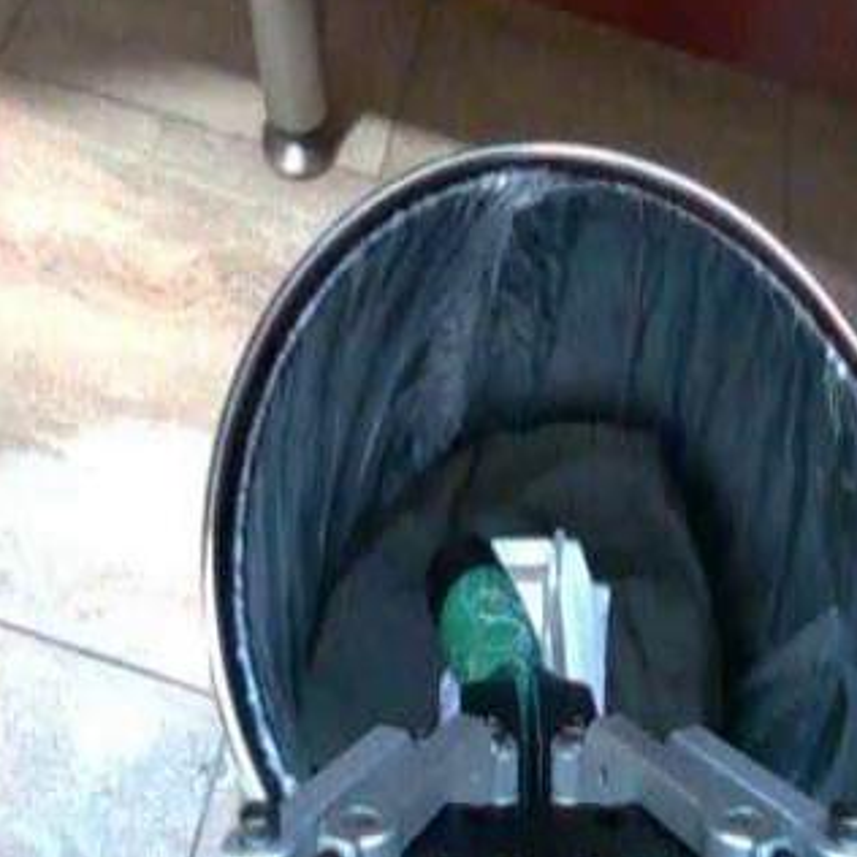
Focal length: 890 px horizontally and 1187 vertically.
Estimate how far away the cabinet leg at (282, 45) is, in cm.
57.5
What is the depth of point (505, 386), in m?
0.396
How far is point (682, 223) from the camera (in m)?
0.330
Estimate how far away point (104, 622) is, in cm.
52.0
